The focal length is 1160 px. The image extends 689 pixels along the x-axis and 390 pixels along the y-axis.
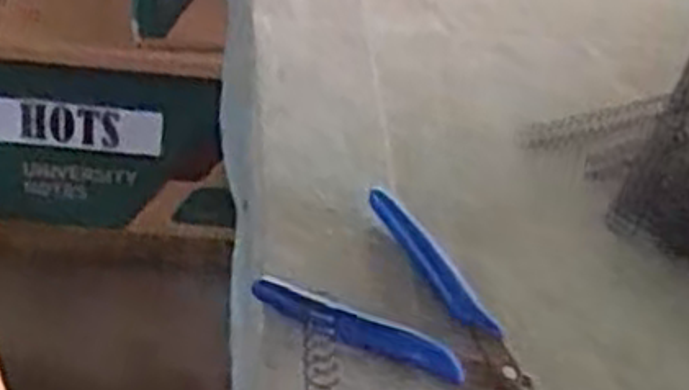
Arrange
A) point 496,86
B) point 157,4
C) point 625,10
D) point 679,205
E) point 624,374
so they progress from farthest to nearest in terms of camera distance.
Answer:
1. point 157,4
2. point 625,10
3. point 496,86
4. point 679,205
5. point 624,374

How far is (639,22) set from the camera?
0.703 m

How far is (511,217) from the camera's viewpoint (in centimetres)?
55.7

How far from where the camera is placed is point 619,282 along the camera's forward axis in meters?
0.537

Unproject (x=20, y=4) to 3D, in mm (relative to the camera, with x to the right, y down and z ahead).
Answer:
(-401, -236, 1403)

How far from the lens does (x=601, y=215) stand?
0.565 metres

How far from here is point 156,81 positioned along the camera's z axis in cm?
137.1

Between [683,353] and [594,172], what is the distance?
0.116 m

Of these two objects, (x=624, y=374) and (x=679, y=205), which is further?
(x=679, y=205)

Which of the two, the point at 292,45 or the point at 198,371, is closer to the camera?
the point at 292,45

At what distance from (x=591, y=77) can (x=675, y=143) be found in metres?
0.064

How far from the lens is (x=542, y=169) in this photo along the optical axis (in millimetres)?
589

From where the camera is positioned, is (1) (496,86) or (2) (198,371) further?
(2) (198,371)

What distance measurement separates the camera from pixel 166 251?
61.03 inches

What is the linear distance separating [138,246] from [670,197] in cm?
107.5

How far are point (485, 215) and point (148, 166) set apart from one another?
3.139ft

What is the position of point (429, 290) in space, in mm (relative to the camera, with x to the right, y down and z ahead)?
(37, 42, 512)

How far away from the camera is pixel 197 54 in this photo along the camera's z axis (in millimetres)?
1331

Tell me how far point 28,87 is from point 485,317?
102.9 cm

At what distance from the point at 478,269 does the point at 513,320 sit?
0.033 m

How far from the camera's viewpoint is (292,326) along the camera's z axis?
19.06 inches

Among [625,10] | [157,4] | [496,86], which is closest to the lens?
[496,86]

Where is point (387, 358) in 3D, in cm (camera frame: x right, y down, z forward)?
(1.7, 6.7, 47.7)
